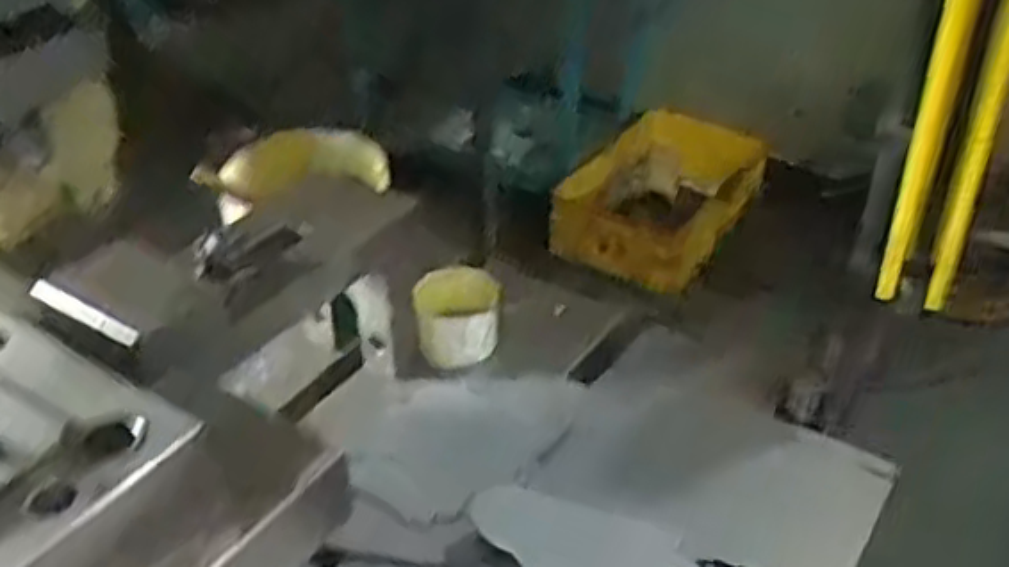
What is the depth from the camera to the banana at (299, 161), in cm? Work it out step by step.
Edge pixels: (191, 172), (388, 157)
Physical size across the line of sight ≈ 15.5 cm
Apparent size = √((388 - 191)² + (172 - 157)²) = 198 px
Focal length ≈ 1080 px
Distance = focal length × physical size / apparent size = 1080 × 15.5 / 198 = 84.5 cm
